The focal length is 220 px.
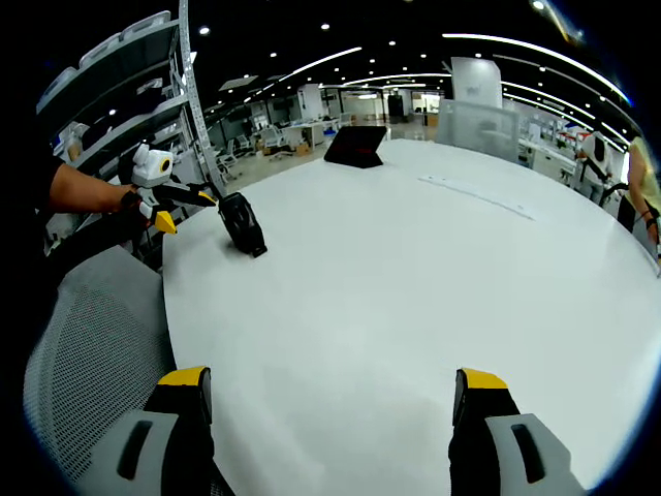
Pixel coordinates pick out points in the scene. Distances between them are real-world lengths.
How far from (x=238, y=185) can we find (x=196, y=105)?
2490 millimetres

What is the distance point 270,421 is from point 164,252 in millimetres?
465

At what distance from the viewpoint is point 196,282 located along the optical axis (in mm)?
292

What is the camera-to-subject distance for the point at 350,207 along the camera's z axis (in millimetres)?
386

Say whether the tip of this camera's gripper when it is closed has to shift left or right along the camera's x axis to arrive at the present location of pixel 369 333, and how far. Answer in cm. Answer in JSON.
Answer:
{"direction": "right", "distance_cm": 3.0}

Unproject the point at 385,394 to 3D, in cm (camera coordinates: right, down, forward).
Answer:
(4.1, 10.2, 14.5)

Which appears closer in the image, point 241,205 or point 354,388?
point 354,388

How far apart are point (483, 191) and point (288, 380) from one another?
50.1 centimetres

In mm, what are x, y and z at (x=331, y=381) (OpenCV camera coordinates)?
(-1, 97, 161)

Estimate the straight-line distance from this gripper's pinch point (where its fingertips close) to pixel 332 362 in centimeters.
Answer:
5.5

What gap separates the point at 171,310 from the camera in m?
0.253

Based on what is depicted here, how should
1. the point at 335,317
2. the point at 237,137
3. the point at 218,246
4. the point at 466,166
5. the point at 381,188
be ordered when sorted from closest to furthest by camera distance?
the point at 335,317 < the point at 218,246 < the point at 381,188 < the point at 466,166 < the point at 237,137

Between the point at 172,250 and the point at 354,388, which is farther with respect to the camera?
the point at 172,250

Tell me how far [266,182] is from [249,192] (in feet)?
0.230

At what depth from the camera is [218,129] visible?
4433 mm

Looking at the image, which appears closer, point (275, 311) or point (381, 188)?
point (275, 311)

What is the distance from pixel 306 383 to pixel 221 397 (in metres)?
0.083

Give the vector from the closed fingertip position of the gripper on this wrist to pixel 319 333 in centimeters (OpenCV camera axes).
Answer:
(-1.6, 0.4, 7.4)

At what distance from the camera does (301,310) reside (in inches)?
8.84

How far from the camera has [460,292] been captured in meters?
0.206

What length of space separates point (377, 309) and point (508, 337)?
0.462ft

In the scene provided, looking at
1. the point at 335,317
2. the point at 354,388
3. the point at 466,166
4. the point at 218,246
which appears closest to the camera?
the point at 354,388

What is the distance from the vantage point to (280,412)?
5.63 inches

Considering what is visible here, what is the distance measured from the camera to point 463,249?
10.06 inches

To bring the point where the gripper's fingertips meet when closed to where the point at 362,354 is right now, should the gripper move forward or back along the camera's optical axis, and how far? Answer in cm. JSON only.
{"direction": "forward", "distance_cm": 5.1}

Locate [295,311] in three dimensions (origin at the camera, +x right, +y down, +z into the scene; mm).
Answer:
(-38, 50, 225)

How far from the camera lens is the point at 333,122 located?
13.327ft
